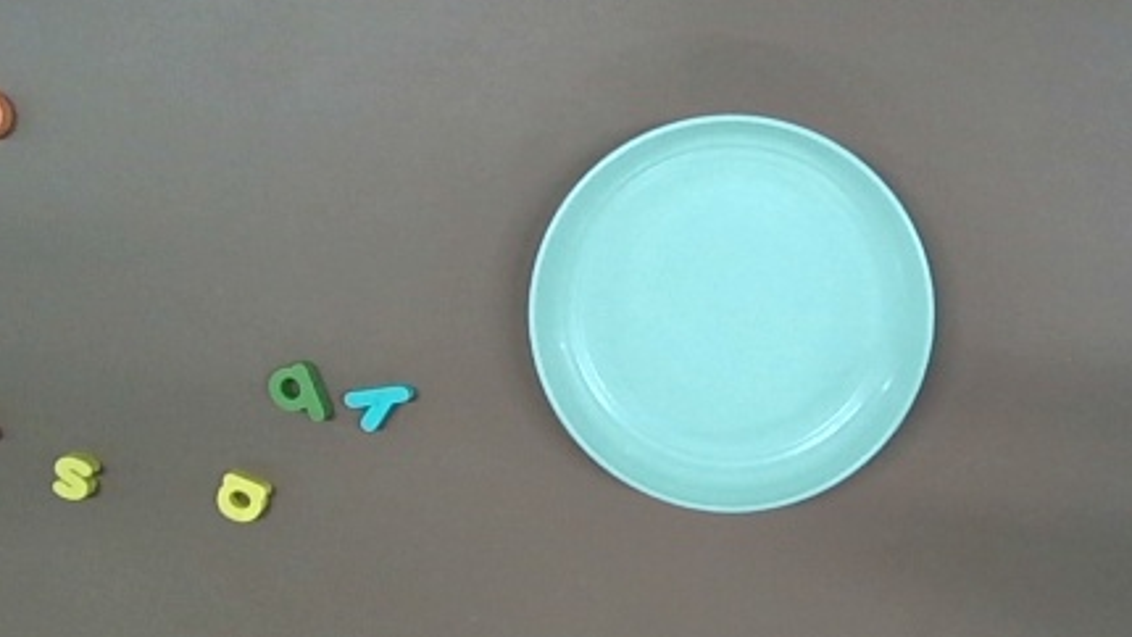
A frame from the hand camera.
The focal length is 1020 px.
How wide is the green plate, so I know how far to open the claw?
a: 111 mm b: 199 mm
b
